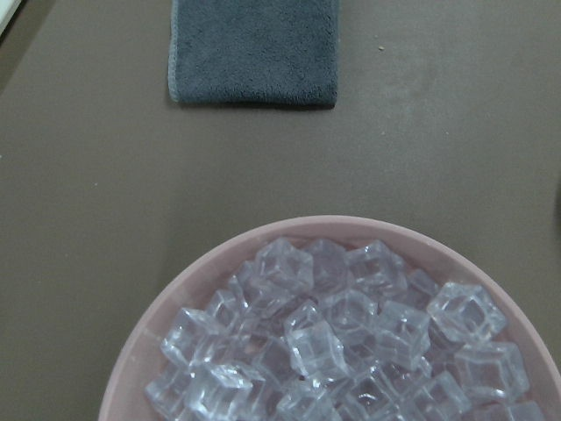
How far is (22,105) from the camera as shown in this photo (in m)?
0.304

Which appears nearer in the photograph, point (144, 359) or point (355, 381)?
point (144, 359)

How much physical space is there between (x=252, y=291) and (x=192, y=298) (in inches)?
1.20

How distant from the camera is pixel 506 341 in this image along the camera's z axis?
187 millimetres

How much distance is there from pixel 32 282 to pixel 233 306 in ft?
0.532

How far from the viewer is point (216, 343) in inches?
8.17

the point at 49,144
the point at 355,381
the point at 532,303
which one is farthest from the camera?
the point at 49,144

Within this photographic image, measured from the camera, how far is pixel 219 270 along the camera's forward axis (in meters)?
0.201

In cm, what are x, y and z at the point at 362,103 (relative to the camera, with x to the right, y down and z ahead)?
(6.0, -7.9, 30.3)

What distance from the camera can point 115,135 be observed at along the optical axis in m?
0.299

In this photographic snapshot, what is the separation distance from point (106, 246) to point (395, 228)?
0.657ft

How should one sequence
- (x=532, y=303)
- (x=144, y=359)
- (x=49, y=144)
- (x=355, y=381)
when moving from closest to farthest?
(x=144, y=359)
(x=355, y=381)
(x=532, y=303)
(x=49, y=144)

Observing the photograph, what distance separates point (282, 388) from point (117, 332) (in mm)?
127

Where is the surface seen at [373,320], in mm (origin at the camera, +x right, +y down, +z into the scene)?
(47, 56, 206)

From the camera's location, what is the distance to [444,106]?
0.992 ft

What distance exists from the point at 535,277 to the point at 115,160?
1.009ft

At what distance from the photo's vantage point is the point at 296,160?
29.5cm

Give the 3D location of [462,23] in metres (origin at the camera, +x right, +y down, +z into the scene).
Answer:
(0.141, -0.145, 0.316)

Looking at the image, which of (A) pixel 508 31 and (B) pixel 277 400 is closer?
(B) pixel 277 400

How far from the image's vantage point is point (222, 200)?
290 mm

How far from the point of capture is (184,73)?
0.961 ft

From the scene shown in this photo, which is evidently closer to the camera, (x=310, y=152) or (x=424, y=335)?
(x=424, y=335)

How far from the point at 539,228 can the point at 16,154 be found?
1.248 feet
